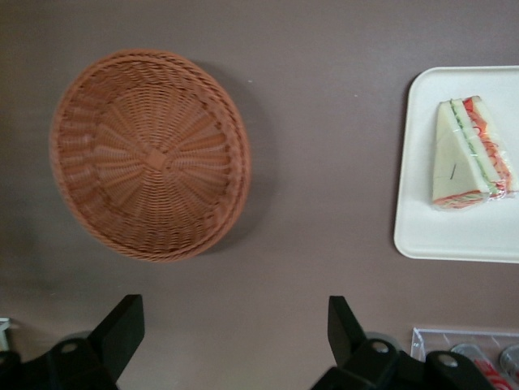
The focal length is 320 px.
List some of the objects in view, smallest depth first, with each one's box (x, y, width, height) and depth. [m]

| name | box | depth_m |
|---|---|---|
| wrapped sandwich | [432, 96, 87, 113] | 0.358 |
| white rectangular tray | [394, 66, 125, 197] | 0.450 |
| brown wicker basket | [50, 50, 201, 212] | 0.473 |

